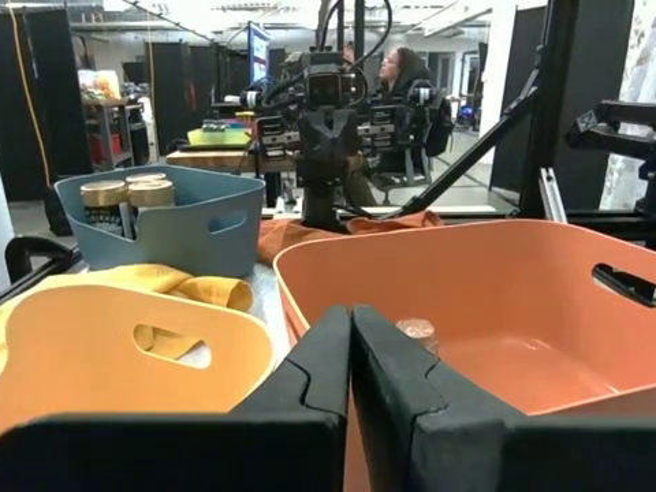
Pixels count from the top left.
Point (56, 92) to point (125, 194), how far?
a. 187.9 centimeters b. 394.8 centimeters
b
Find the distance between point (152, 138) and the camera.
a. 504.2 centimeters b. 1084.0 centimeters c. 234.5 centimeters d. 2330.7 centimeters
a
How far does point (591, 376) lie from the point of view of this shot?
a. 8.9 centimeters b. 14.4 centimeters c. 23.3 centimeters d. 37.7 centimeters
d
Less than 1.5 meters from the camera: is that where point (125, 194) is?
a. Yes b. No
a
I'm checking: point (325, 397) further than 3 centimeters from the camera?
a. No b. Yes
b
